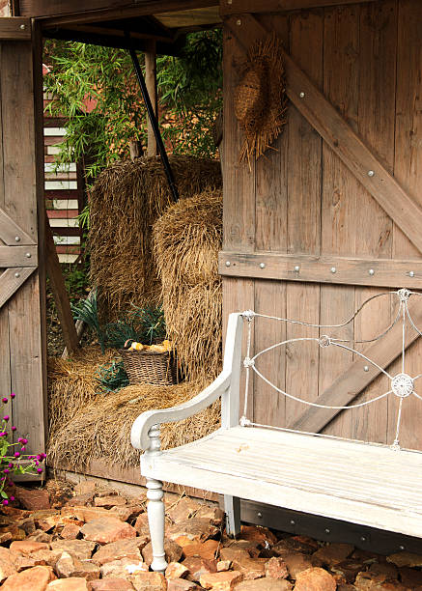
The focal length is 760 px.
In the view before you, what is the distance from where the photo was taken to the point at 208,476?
3002 mm

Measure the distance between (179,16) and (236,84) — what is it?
1.76 metres

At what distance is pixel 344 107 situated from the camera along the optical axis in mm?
3330

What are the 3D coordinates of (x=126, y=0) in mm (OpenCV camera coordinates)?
(-422, -1483, 3834)

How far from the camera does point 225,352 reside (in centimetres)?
356

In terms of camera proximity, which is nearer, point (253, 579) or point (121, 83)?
point (253, 579)

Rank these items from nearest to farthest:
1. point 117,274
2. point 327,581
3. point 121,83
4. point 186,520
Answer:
point 327,581
point 186,520
point 117,274
point 121,83

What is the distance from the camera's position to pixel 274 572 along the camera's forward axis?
329 cm

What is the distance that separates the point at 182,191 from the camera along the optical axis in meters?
5.62

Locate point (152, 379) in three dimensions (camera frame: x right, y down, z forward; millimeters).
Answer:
(-371, 525, 4797)

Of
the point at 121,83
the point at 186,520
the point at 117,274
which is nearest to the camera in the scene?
the point at 186,520

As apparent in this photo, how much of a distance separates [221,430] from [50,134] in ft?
15.5

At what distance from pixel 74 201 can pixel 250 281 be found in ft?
13.4

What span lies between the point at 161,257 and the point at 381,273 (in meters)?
1.59

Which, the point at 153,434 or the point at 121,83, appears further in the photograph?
the point at 121,83

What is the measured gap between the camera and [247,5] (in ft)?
11.5

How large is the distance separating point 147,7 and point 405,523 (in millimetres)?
2724

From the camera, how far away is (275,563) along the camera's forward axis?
3.34m

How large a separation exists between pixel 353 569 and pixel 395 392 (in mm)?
813

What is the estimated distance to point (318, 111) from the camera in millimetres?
3367

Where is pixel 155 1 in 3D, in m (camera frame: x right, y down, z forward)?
(-0.27, -1.46, 3.78)

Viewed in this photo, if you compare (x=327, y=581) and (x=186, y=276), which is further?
(x=186, y=276)

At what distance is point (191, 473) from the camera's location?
9.96 feet
